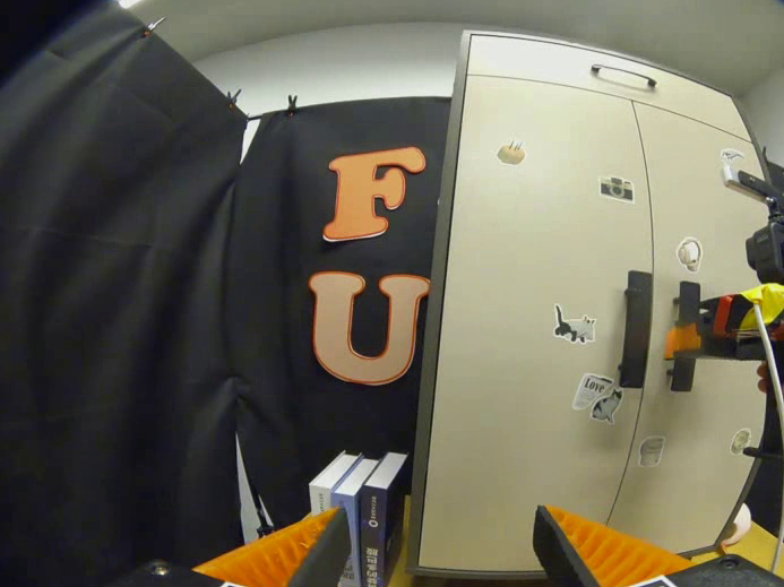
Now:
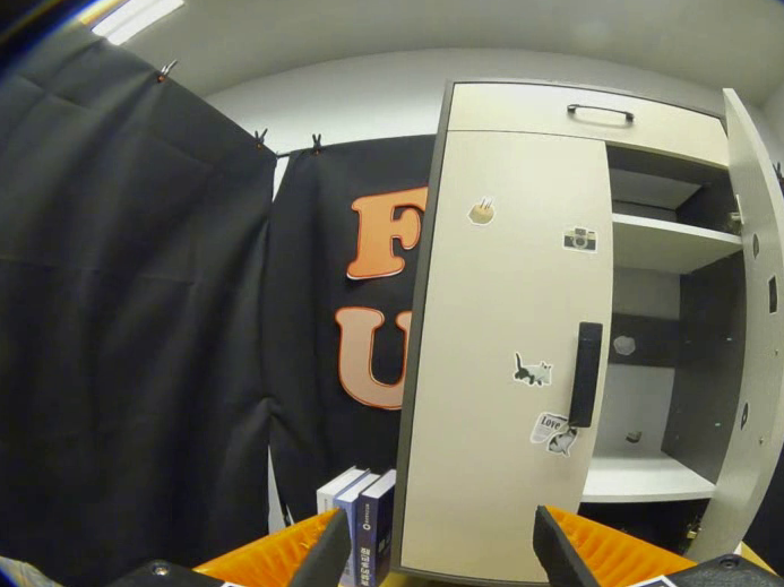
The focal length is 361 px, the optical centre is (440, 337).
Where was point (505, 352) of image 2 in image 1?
[542, 305]
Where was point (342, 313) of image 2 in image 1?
[317, 279]
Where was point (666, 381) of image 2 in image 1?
hidden
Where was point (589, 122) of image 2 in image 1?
[614, 82]
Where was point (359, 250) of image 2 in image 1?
[337, 211]
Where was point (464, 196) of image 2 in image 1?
[490, 136]
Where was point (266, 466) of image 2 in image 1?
[235, 456]
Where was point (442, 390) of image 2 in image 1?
[470, 350]
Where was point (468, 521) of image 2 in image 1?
[500, 506]
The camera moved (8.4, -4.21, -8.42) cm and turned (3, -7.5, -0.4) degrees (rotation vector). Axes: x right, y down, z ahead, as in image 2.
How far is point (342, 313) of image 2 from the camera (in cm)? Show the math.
In image 1: (317, 279)
Lens distortion: too large to triangulate
Depth by eye ≈ 102.7 cm
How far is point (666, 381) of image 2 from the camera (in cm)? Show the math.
In image 1: hidden, so can't triangulate
Depth by eye ≈ 68.4 cm
